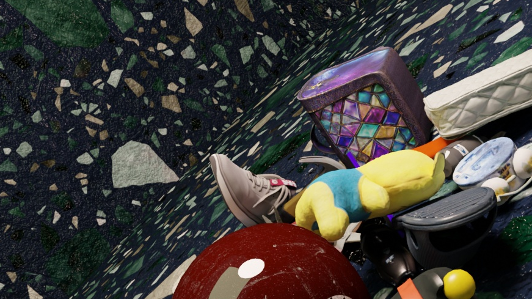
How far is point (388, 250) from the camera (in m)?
0.712
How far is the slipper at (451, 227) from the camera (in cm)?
67.5
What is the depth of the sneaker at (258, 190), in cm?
110.3
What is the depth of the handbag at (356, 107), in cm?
104.3
